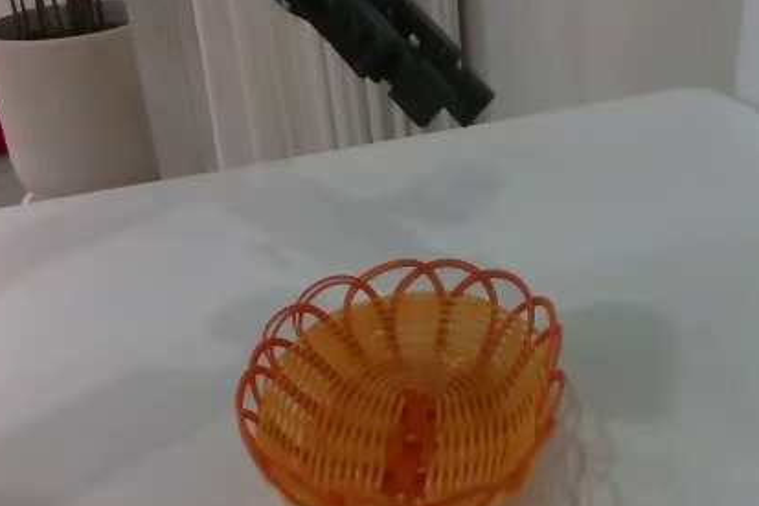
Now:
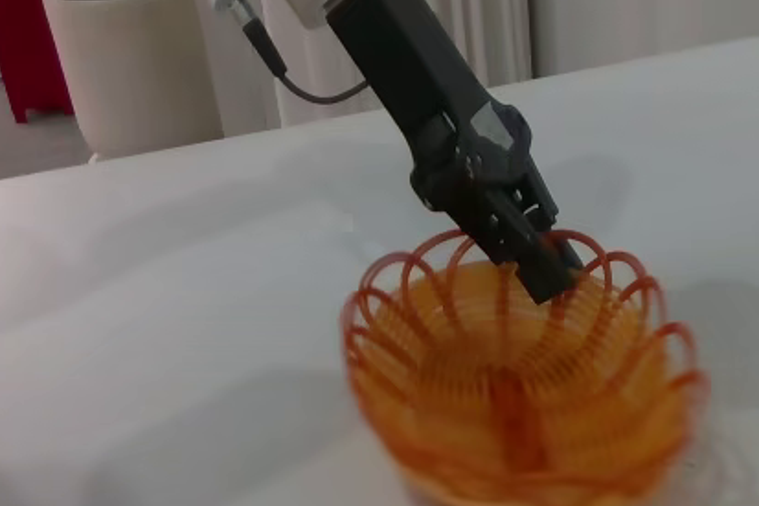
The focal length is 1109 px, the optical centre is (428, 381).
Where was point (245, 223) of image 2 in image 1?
[180, 263]
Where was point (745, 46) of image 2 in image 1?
[664, 97]
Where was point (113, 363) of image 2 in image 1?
[47, 400]
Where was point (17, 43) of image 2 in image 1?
out of view
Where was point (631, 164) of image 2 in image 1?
[555, 208]
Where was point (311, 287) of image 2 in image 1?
[246, 325]
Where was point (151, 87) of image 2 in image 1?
[87, 127]
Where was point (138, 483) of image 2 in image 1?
out of view
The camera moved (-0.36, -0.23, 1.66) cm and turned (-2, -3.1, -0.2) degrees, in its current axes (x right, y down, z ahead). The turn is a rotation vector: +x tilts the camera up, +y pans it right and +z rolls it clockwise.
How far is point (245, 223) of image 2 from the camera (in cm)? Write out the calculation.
In image 1: (180, 263)
Lens distortion: small
Without the rotation = (180, 263) rotated by (2, 3.1, 0.2) degrees = (242, 224)
Shift in x = 242 - 245 = -3 px, too small to triangulate
Depth ≈ 62.2 cm
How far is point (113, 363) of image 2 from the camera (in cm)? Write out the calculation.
In image 1: (47, 400)
Lens distortion: small
Without the rotation = (47, 400) rotated by (2, 3.1, 0.2) degrees = (113, 360)
Shift in y = 360 - 363 = -3 px, too small to triangulate
Depth ≈ 50.5 cm
